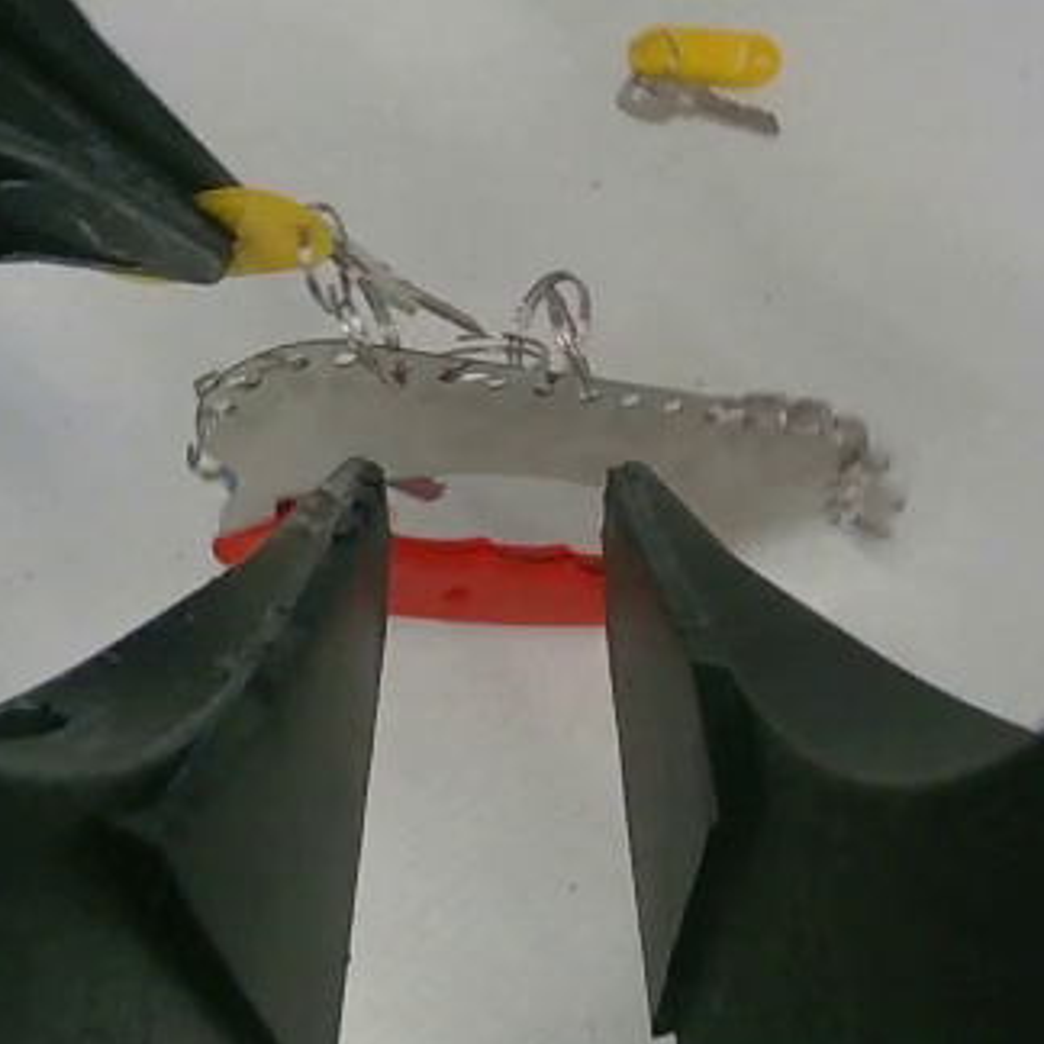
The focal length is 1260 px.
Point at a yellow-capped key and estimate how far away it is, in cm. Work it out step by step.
Pixel: (691, 56)
Edge pixels: (629, 56), (781, 56)
Span in pixels = 781 - 629 = 152 px
Real span: about 4.8 cm
Distance = focal length * real span / span in pixels = 1260 * 4.8 / 152 = 39.8 cm
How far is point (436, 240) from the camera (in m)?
0.388
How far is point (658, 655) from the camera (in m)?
0.098
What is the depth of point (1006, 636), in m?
0.295
